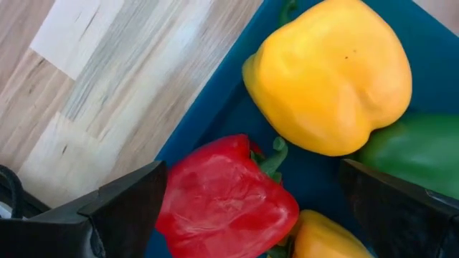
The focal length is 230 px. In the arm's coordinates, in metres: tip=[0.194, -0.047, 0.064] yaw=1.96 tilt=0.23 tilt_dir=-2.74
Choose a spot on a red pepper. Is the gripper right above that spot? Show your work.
Red pepper: at (223, 201)
Where the gripper would land: (251, 165)
Gap right in the image ≈ -0.015 m
Gap up in the image ≈ -0.019 m
Image right, in the arm's axes = (cos(yaw), sin(yaw)) = (cos(1.96), sin(1.96)) = (-0.379, 0.925)
Image up, in the arm's axes = (-sin(yaw), cos(yaw)) = (-0.925, -0.379)
Move = gap right × image right + gap up × image up = -0.015 × (-0.379, 0.925) + (-0.019) × (-0.925, -0.379) = (0.023, -0.007) m
Goal = tip + move = (0.194, -0.047) + (0.023, -0.007) = (0.217, -0.054) m
Length of the move = √(0.023² + (-0.007)²) = 0.024 m
Lined up (within 0.02 m)? 0.024 ≥ 0.02, so no
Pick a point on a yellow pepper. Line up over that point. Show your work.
Yellow pepper: at (333, 75)
Where the gripper would land: (251, 165)
Gap right in the image ≈ 0.037 m
Gap up in the image ≈ 0.044 m
Image right, in the arm's axes = (cos(yaw), sin(yaw)) = (cos(1.96), sin(1.96)) = (-0.379, 0.925)
Image up, in the arm's axes = (-sin(yaw), cos(yaw)) = (-0.925, -0.379)
Move = gap right × image right + gap up × image up = 0.037 × (-0.379, 0.925) + 0.044 × (-0.925, -0.379) = (-0.055, 0.018) m
Goal = tip + move = (0.194, -0.047) + (-0.055, 0.018) = (0.139, -0.029) m
Length of the move = √((-0.055)² + 0.018²) = 0.058 m
Already lined up (within 0.02 m)? 0.058 ≥ 0.02, so no
